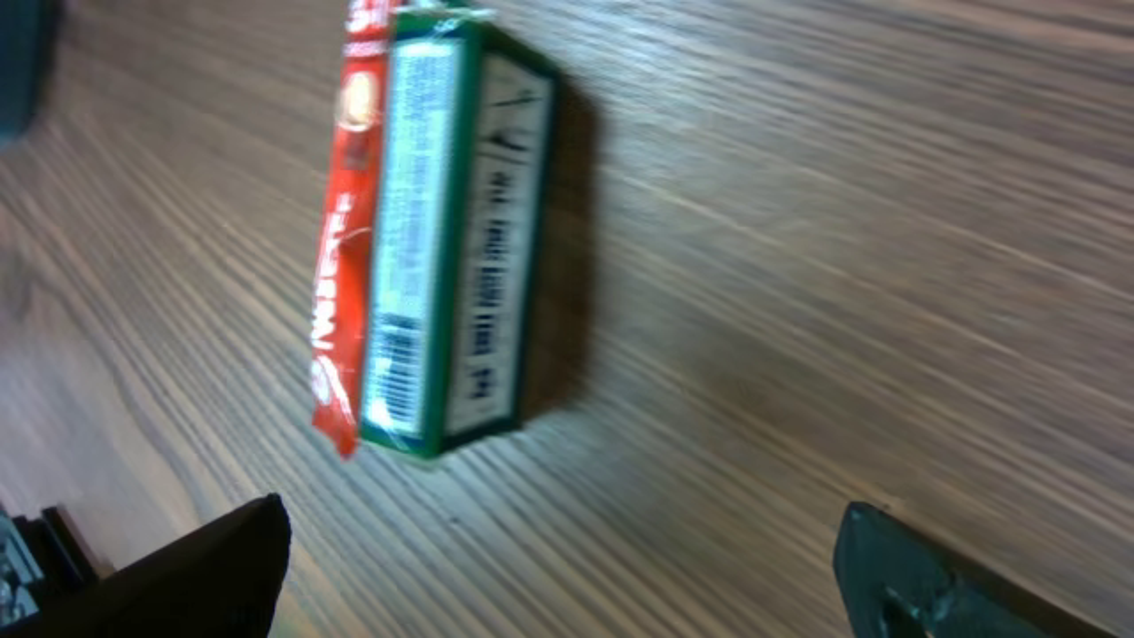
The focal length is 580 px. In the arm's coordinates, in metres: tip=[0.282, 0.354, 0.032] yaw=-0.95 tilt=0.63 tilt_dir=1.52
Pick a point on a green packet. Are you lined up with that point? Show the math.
Green packet: at (473, 82)
Where the gripper would land if it went straight down: (656, 460)
Offset right in the picture ~ -0.028 m
Offset up in the picture ~ 0.080 m
Picture right, in the arm's axes = (cos(yaw), sin(yaw)) = (cos(-0.95), sin(-0.95)) = (0.582, -0.813)
Picture up, in the arm's axes = (-sin(yaw), cos(yaw)) = (0.813, 0.582)
Move = offset right * picture right + offset up * picture up = -0.028 * (0.582, -0.813) + 0.080 * (0.813, 0.582) = (0.049, 0.069) m
Goal = tip + move = (0.282, 0.354) + (0.049, 0.069) = (0.331, 0.423) m
Length of the move = sqrt(0.049**2 + 0.069**2) = 0.085 m
Lined up (within 0.02 m)? 0.085 >= 0.02, so no
